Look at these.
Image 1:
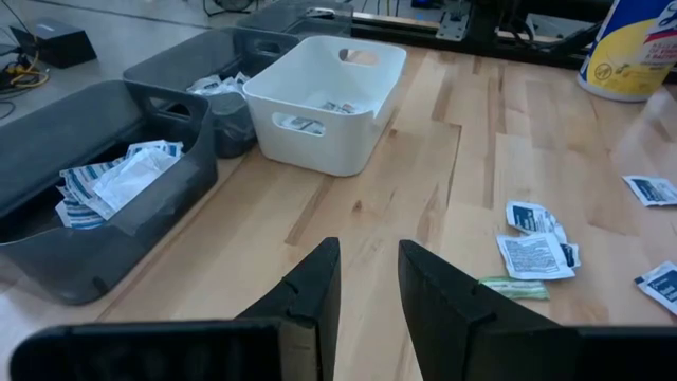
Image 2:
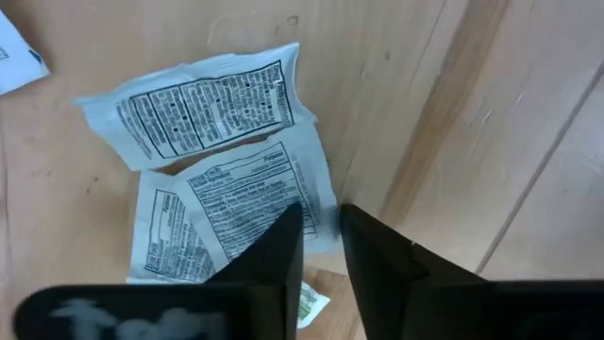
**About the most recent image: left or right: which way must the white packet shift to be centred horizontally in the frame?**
right

